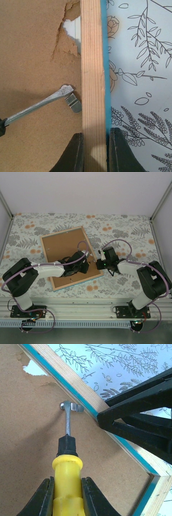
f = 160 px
Estimate the camera's range to the point at (163, 493).
=> 16.0 cm.
Which one is deeper in the image, the yellow-handled screwdriver at (67, 466) or the point at (73, 413)?
=> The point at (73, 413).
Quick one: depth of the point at (142, 384)?
=> 13.4 cm.
What depth does the camera see the point at (39, 355) at?
=> 14.1 cm.
Would you say the point at (126, 417) or the point at (86, 349) is farther from the camera?
=> The point at (86, 349).
How far apart, point to point, are the point at (163, 493) and the yellow-handled screwdriver at (67, 466)?
=> 11.5 cm.
